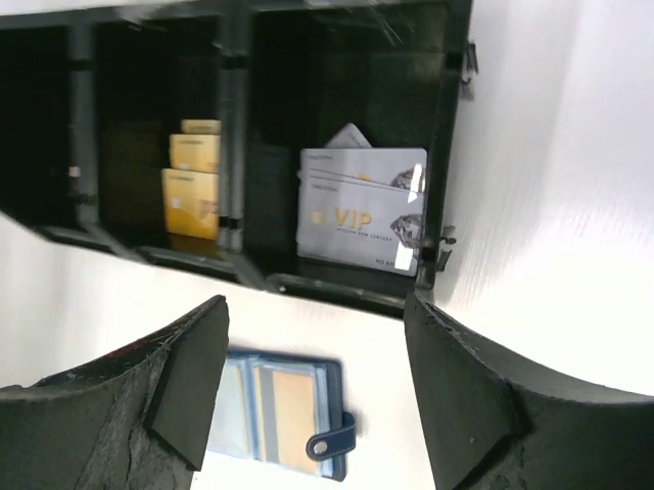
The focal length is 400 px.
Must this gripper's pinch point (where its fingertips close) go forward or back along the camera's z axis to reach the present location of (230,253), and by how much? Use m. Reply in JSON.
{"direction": "forward", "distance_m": 0.091}

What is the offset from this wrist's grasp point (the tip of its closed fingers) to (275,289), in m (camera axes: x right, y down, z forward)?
(-0.032, 0.008, 0.127)

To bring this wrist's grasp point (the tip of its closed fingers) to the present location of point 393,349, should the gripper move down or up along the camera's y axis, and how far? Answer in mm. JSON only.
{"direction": "down", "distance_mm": 54}

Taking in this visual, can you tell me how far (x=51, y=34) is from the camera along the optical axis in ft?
0.928

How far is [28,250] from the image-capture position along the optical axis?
44.0cm

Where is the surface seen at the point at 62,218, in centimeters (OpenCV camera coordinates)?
(-24.1, -2.7, 36.2)

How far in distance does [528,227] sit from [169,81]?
28.6 cm

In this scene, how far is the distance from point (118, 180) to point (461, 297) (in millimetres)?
259

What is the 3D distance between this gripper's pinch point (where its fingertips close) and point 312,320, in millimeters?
171

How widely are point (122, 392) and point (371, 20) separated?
20.3 centimetres

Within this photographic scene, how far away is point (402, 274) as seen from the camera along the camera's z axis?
268 millimetres

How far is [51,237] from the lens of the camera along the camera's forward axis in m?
0.365

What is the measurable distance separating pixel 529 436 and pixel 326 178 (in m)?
0.231

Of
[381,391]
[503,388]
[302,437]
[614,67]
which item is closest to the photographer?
[503,388]

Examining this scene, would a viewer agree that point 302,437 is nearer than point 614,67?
No

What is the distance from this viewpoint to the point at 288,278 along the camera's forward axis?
0.269m

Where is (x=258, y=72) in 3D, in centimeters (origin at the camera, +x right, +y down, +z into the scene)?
(-3.9, -9.9, 22.4)

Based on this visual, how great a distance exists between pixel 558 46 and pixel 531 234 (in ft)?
0.359

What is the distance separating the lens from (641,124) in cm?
21.9

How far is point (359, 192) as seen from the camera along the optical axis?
10.63 inches

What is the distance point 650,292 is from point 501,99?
142 millimetres

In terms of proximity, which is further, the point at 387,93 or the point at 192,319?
the point at 387,93

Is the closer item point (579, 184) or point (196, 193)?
point (579, 184)

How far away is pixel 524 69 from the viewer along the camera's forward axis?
0.772ft

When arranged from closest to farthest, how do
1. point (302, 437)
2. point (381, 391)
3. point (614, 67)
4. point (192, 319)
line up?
point (192, 319)
point (614, 67)
point (381, 391)
point (302, 437)

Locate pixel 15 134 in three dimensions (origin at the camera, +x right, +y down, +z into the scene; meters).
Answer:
(-0.261, -0.096, 0.332)

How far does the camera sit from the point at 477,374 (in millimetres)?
81
